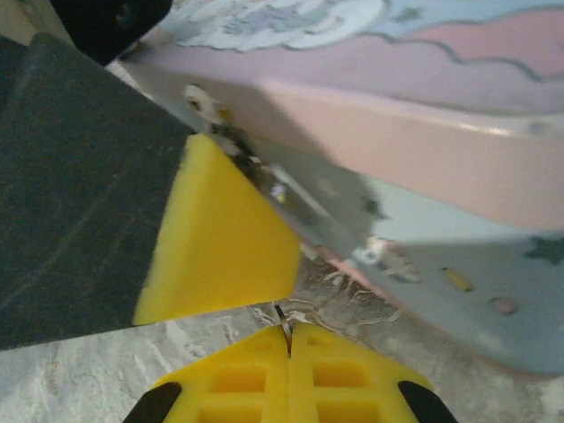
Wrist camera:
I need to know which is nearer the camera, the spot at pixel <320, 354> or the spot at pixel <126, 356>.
The spot at pixel <320, 354>.
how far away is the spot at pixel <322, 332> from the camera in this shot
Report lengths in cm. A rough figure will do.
9 cm.
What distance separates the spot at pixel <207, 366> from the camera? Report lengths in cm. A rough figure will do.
7 cm.
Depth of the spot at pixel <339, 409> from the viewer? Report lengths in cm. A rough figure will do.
6 cm.
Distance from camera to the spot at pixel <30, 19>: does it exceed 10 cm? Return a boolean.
False
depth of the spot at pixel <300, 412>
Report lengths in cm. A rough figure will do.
6 cm.
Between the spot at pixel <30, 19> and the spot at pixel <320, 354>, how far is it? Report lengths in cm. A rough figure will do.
9 cm.
